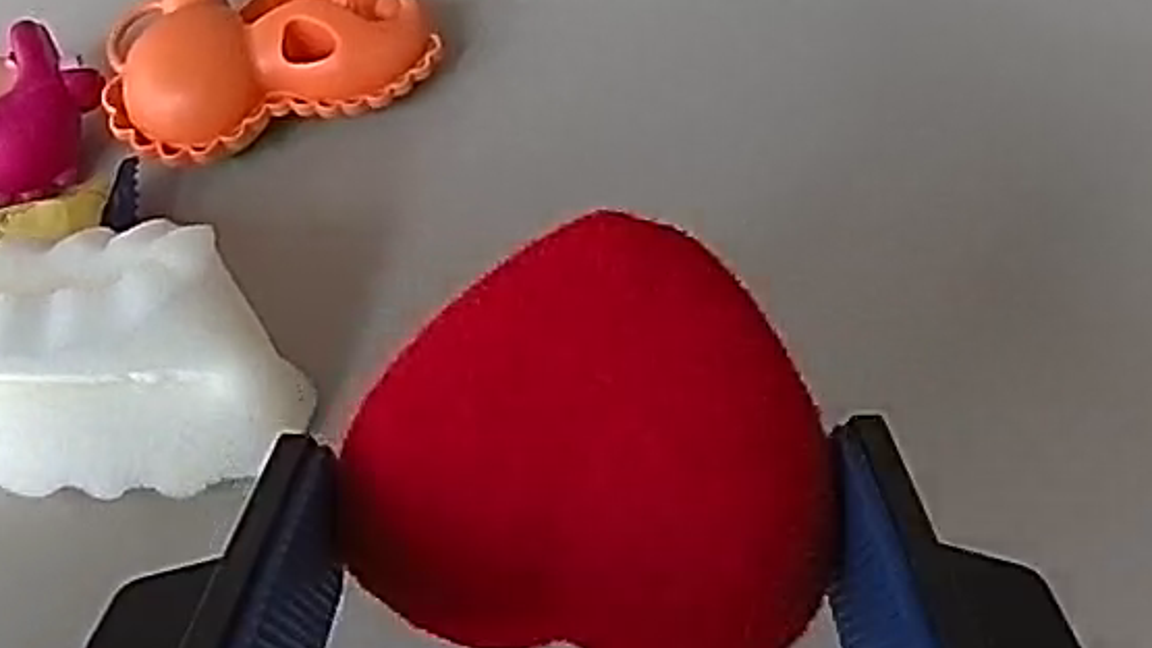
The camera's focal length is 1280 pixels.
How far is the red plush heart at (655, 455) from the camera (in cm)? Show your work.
Actual size ≈ 4.3 cm
Edge pixels: (372, 390), (831, 496)
Size in pixels = √((831 − 372)² + (496 − 390)²) = 471 px
Depth = focal length × actual size ÷ size in pixels = 1280 × 4.3 ÷ 471 = 11.7 cm
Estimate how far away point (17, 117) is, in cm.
28.0
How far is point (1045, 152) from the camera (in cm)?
23.7
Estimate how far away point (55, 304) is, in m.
0.211
